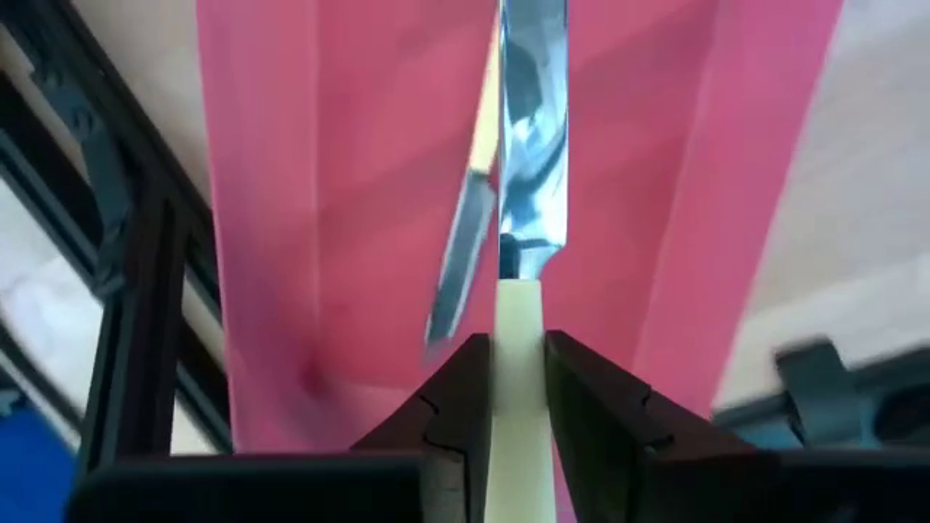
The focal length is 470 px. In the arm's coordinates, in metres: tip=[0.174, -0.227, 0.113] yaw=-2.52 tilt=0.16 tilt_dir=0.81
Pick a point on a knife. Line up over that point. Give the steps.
Knife: pixel (526, 173)
Going straight down, the gripper lands at: (512, 348)
Offset right in the image ≈ 0.002 m
Offset up in the image ≈ 0.038 m
Image right, in the arm's axes = (cos(yaw), sin(yaw)) = (cos(-2.52), sin(-2.52)) = (-0.813, -0.582)
Image up, in the arm's axes = (-sin(yaw), cos(yaw)) = (0.582, -0.813)
Move = offset right · image right + offset up · image up = 0.002 · (-0.813, -0.582) + 0.038 · (0.582, -0.813) = (0.020, -0.032) m
New position = tip + move = (0.174, -0.227) + (0.020, -0.032) = (0.194, -0.259) m
Distance to move = √(0.020² + (-0.032)²) = 0.038 m
Lined up already (within 0.02 m)? 0.038 ≥ 0.02, so no
